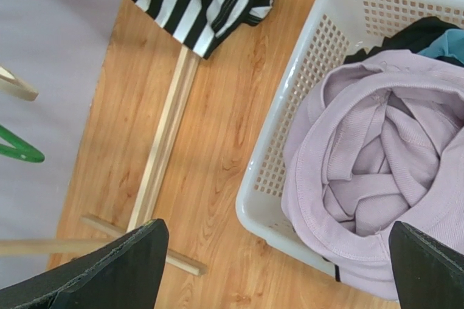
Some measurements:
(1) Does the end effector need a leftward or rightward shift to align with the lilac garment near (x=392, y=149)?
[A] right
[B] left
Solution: A
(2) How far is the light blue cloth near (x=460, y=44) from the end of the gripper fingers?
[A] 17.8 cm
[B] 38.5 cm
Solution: B
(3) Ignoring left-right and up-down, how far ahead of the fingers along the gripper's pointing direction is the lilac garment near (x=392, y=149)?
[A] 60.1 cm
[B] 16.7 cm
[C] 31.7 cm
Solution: B
